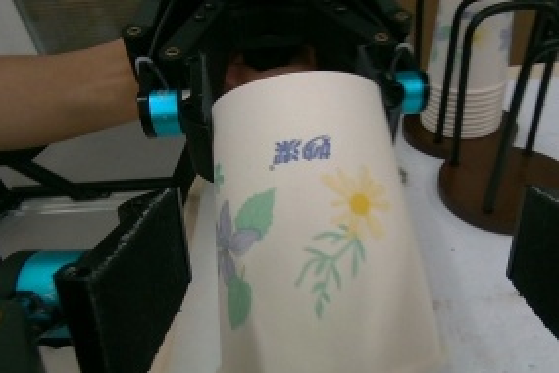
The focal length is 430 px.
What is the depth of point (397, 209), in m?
0.115
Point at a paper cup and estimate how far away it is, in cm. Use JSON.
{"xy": [328, 322], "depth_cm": 10.1}
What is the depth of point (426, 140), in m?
0.388
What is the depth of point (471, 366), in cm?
22.6
